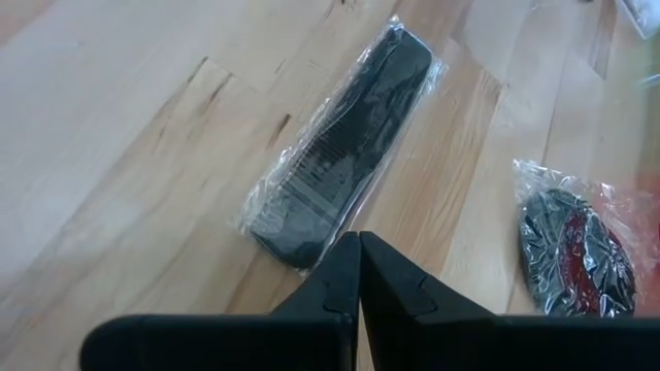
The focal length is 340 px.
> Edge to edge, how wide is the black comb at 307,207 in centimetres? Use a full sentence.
The estimated width of the black comb at 307,207 is 3.0 centimeters.
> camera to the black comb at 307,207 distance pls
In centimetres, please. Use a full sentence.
In this image, the depth of the black comb at 307,207 is roughly 12.9 centimeters.
